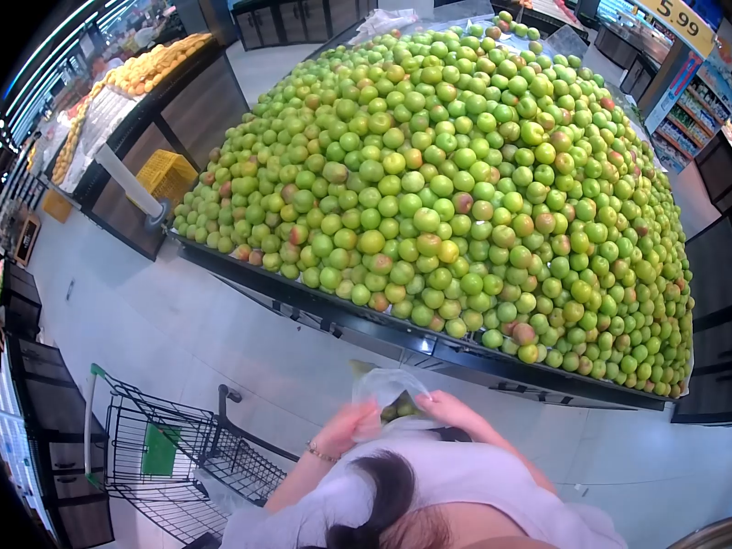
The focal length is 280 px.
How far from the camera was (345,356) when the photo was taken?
4.398 ft

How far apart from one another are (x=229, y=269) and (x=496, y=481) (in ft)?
2.329

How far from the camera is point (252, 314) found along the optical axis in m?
1.408

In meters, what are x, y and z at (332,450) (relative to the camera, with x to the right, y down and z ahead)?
(-0.056, 0.263, 0.364)

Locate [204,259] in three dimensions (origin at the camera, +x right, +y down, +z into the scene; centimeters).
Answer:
(-46.0, -4.4, 70.3)

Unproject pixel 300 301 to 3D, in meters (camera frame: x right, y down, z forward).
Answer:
(-0.157, 0.064, 0.658)

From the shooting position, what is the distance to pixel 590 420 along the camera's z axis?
3.234 feet

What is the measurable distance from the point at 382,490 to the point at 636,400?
688 mm

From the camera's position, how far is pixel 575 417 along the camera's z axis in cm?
103.7

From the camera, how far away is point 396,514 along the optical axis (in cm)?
15.5

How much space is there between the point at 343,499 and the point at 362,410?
0.199 m

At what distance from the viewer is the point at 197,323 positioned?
1.484 meters

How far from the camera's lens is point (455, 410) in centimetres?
41.0

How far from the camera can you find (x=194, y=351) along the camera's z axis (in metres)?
1.448

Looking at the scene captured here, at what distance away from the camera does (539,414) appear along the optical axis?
1.157 m
